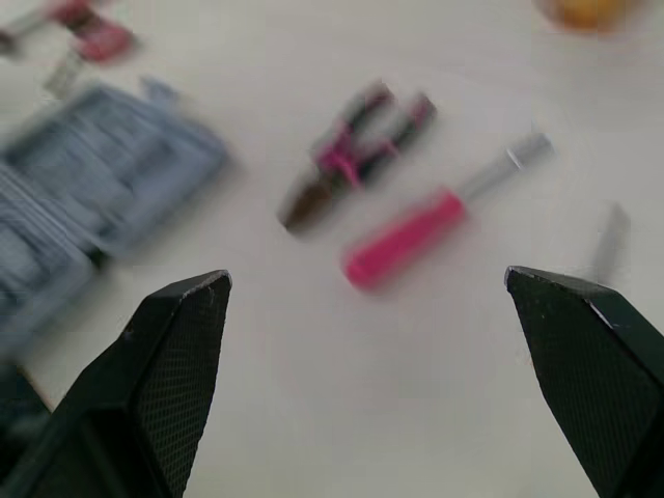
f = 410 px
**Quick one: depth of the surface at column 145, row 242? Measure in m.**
Roughly 0.290 m

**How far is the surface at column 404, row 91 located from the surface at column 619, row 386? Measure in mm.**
Roughly 314 mm

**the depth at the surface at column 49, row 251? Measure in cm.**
Roughly 29.0 cm

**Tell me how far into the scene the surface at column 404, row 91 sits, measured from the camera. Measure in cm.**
Roughly 33.7 cm

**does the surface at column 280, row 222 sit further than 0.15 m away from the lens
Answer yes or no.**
Yes

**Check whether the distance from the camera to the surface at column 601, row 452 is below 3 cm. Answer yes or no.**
No

